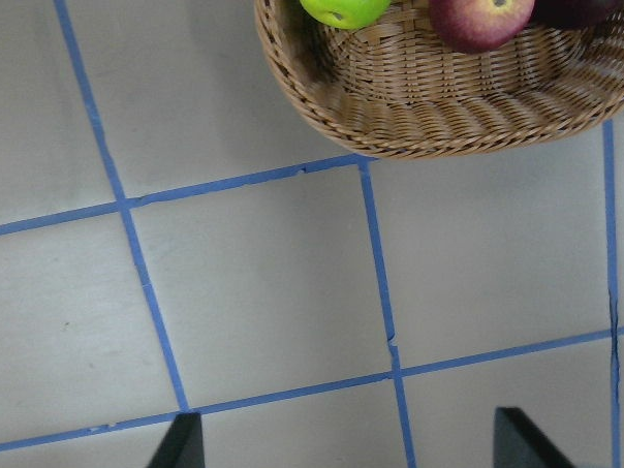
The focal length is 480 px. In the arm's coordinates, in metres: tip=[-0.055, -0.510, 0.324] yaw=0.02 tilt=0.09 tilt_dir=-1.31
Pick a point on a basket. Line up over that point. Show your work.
Basket: pixel (382, 88)
Going straight down, the gripper lands at: (315, 240)
Gap right in the image: about 0.063 m
Gap up in the image: about 0.142 m
Image right, in the arm's axes = (cos(yaw), sin(yaw)) = (cos(0.02), sin(0.02)) = (1.000, 0.020)
Image up, in the arm's axes = (-sin(yaw), cos(yaw)) = (-0.020, 1.000)
Move = gap right * image right + gap up * image up = 0.063 * (1.000, 0.020) + 0.142 * (-0.020, 1.000) = (0.060, 0.143) m
Target = tip + move = (-0.055, -0.510) + (0.060, 0.143) = (0.005, -0.367) m
Length of the move = sqrt(0.060^2 + 0.143^2) = 0.155 m
Lined up already (within 0.02 m)? 0.155 >= 0.02, so no
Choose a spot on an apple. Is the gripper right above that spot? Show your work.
Apple: pixel (474, 26)
Going straight down, the gripper lands at: (315, 240)
Gap right in the image: about 0.121 m
Gap up in the image: about 0.178 m
Image right, in the arm's axes = (cos(yaw), sin(yaw)) = (cos(0.02), sin(0.02)) = (1.000, 0.020)
Image up, in the arm's axes = (-sin(yaw), cos(yaw)) = (-0.020, 1.000)
Move = gap right * image right + gap up * image up = 0.121 * (1.000, 0.020) + 0.178 * (-0.020, 1.000) = (0.117, 0.180) m
Target = tip + move = (-0.055, -0.510) + (0.117, 0.180) = (0.062, -0.330) m
Length of the move = sqrt(0.117^2 + 0.180^2) = 0.215 m
Lined up (within 0.02 m)? 0.215 >= 0.02, so no
